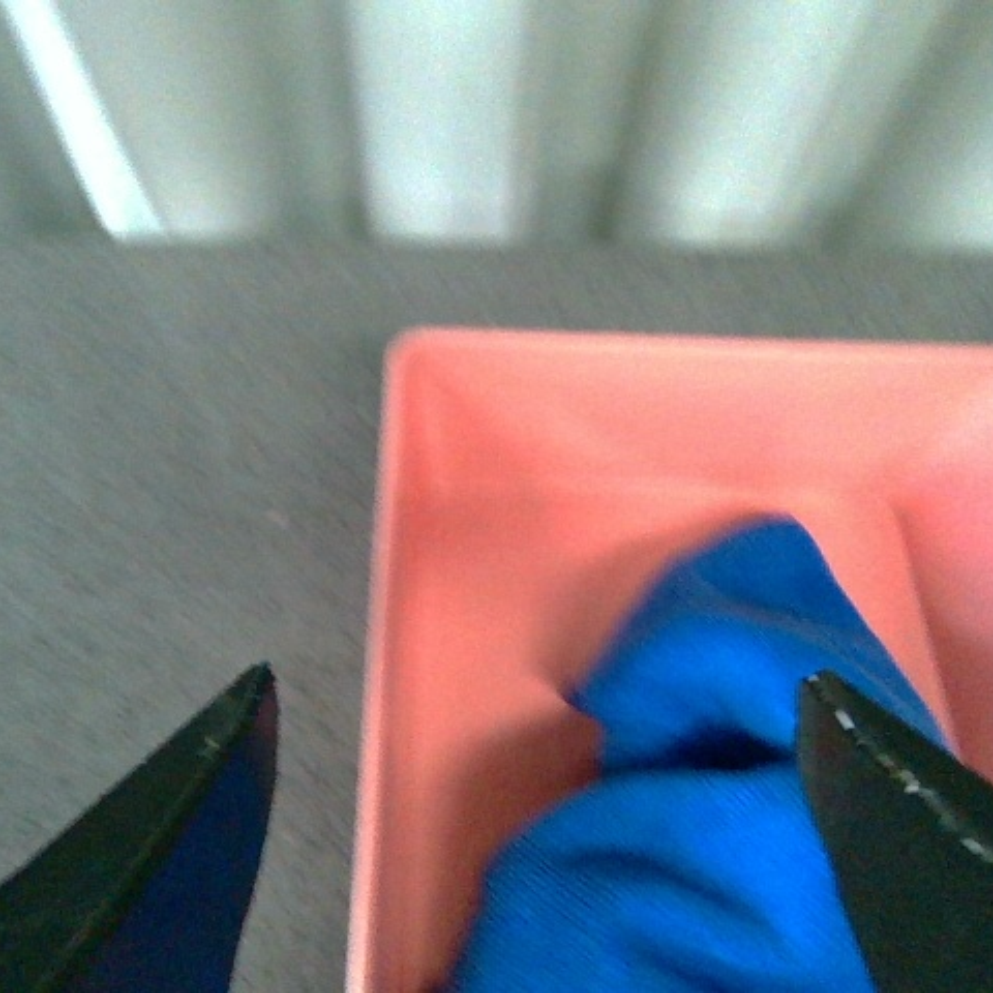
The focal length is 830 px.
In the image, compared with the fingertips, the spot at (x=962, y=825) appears lower.
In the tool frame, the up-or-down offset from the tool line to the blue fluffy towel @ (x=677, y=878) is 6.0 inches down.
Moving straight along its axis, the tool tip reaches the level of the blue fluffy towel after 3.3 inches.
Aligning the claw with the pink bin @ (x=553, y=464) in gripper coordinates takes 1.4 inches right and 4.0 inches down.
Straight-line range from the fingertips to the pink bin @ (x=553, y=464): 10.9 inches.
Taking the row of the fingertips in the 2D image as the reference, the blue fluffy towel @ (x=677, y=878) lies below it.
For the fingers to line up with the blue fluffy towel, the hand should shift 2.3 inches right.
